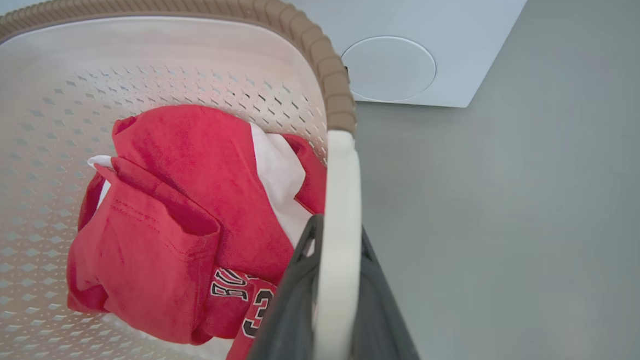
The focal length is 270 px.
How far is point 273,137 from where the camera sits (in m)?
0.176

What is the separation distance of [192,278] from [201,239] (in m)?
0.023

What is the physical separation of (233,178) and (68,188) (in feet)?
0.507

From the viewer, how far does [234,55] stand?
126 millimetres

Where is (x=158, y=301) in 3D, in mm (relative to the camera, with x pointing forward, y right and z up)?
(163, -98, -74)

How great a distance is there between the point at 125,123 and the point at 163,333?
14.4 centimetres

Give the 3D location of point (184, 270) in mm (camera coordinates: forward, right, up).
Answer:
(158, -79, -53)

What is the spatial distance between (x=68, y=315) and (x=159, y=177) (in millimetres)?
127

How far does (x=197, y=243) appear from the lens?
0.521ft

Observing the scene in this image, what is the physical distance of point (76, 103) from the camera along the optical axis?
19.0 cm

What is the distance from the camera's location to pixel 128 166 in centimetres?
18.7

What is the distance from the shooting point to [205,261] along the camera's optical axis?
16.2 centimetres

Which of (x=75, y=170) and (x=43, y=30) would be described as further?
(x=75, y=170)

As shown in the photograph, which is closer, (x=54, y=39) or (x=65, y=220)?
(x=54, y=39)

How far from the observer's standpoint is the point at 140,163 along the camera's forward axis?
0.619 feet

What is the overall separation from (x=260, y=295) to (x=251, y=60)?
0.438 ft

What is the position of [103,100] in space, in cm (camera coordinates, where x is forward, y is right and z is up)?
(19.4, -16.0, 5.9)

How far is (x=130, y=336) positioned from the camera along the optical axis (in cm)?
20.1

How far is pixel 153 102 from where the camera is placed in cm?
18.9

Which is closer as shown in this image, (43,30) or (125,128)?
(43,30)

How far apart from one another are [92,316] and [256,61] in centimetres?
22.8
